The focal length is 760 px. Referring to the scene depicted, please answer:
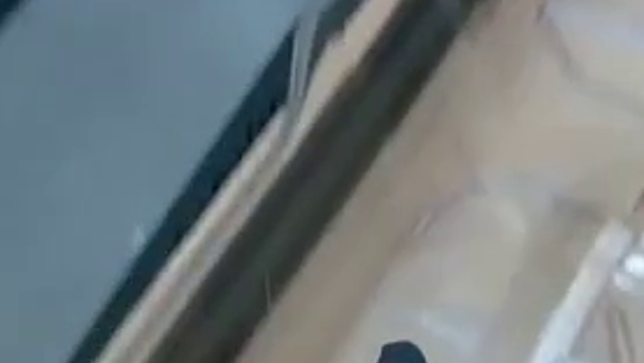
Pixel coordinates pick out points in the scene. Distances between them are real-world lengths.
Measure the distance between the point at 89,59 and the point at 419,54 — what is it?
4.551 feet

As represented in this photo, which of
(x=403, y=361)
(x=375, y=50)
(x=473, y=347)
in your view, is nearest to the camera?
(x=403, y=361)

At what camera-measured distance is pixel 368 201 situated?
0.286 m

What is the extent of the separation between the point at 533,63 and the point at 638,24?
43mm

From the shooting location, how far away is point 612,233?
249 mm

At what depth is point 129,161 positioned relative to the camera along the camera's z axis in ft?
4.776

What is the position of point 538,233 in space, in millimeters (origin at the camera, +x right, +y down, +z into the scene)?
(76, 18, 257)

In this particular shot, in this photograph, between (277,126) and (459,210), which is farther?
(277,126)

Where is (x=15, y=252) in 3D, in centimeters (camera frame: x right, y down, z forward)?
(-53.3, 13.1, 145.8)

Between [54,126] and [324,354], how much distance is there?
1381 millimetres

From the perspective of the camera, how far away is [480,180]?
27.4cm

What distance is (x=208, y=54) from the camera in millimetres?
1495

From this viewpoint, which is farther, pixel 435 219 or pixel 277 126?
pixel 277 126

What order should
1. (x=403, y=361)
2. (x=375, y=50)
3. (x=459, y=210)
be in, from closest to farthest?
(x=403, y=361)
(x=459, y=210)
(x=375, y=50)

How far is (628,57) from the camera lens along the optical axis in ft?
0.901

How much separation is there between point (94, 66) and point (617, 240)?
144.8 centimetres

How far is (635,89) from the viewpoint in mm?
268

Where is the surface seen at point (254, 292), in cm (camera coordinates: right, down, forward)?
(-2.3, 4.0, 28.0)

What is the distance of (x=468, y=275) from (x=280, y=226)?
0.234 ft

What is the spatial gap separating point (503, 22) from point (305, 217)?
4.35 inches

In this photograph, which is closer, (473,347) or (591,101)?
(473,347)

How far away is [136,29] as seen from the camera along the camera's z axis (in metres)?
1.581

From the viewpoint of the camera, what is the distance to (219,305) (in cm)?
27.9
